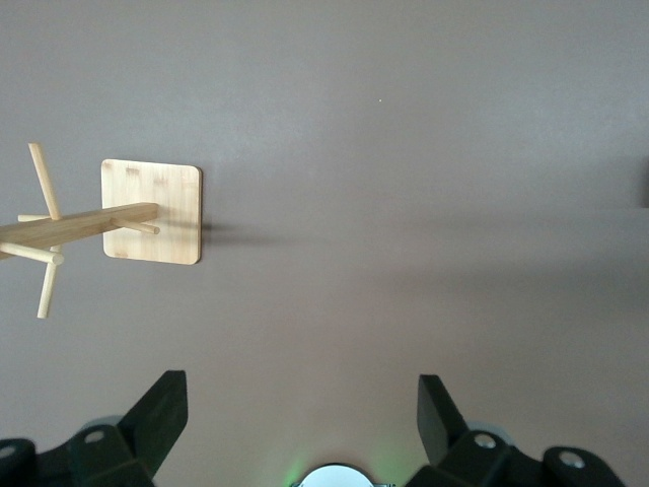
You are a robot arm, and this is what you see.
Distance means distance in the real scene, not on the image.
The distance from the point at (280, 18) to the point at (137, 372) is 63.8 cm.
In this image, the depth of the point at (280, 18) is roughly 57.6 cm.
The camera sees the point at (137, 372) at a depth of 70.2 cm.
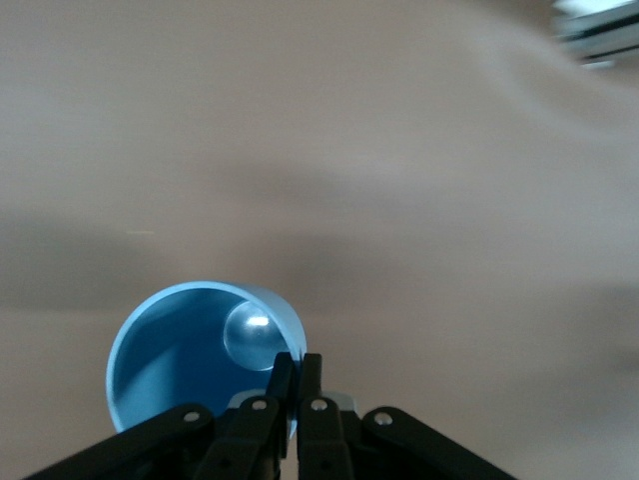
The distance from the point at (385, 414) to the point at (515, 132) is 45.4 cm.
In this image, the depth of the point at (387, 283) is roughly 44.6 cm.
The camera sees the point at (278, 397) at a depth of 12.6 cm.
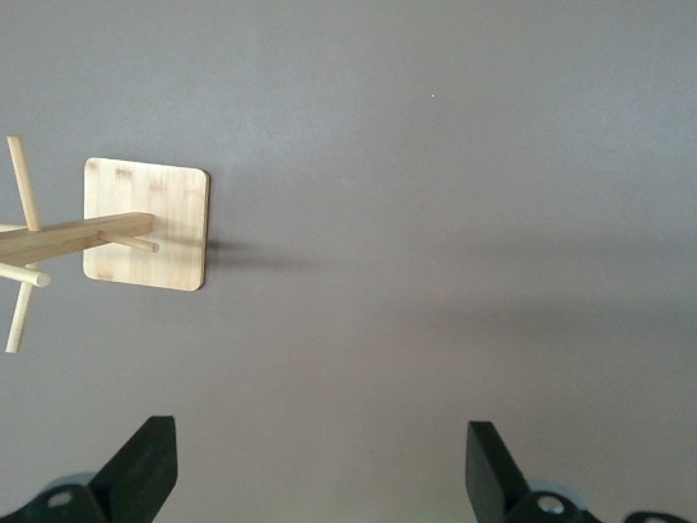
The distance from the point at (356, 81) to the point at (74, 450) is 65.2 cm.
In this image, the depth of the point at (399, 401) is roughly 67.2 cm.
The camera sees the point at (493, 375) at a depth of 65.8 cm.
